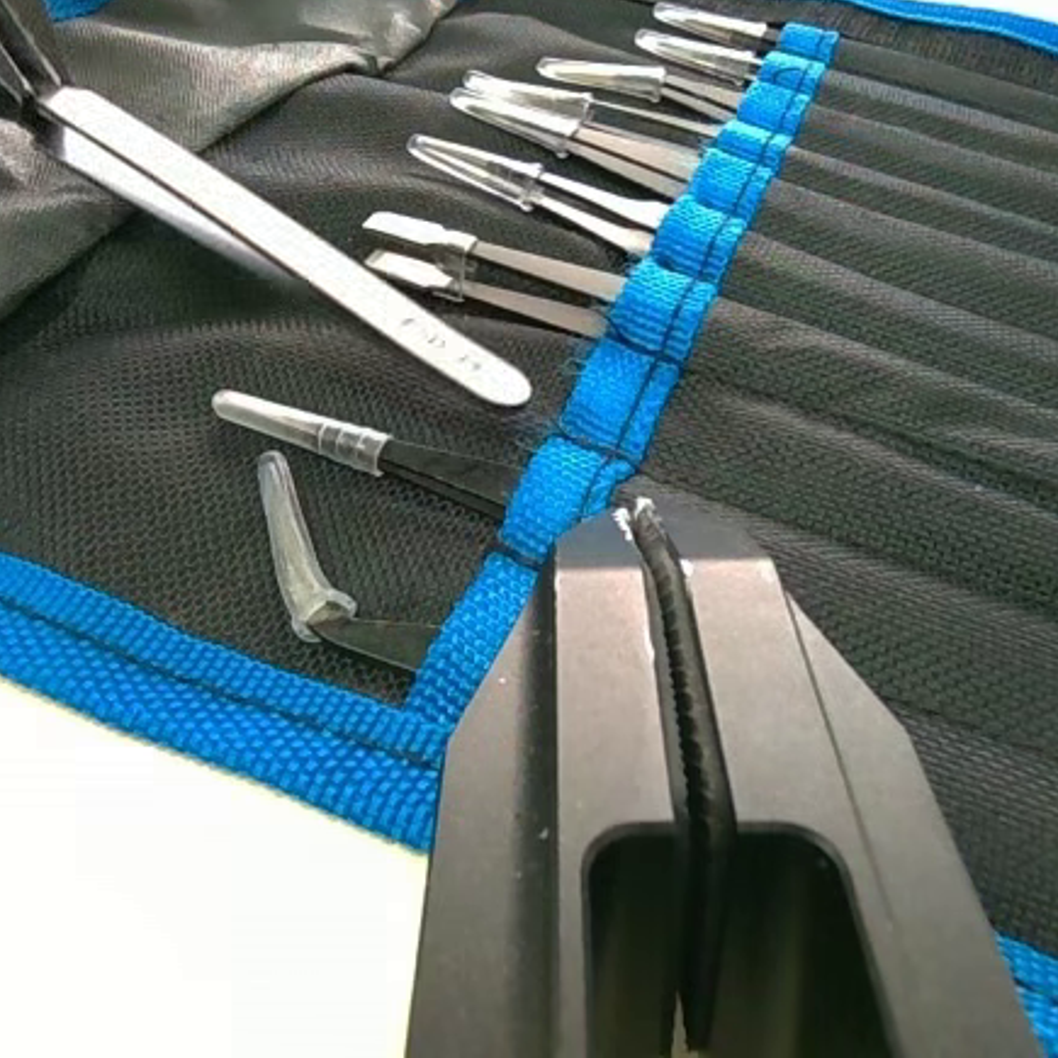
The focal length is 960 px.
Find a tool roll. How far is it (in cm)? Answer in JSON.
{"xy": [935, 339], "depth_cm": 15.4}
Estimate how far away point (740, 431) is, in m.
0.137
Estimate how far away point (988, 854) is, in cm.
9.7
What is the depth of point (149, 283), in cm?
14.8
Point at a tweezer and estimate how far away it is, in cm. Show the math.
Position in the image: (511, 181)
Endpoints: (412, 154), (651, 230)
Size in the image = √((651 - 412)² + (230 - 154)²) = 251 px
True size ≈ 4.8 cm
Distance = focal length · true size / size in the image = 960 · 4.8 / 251 = 18.4 cm
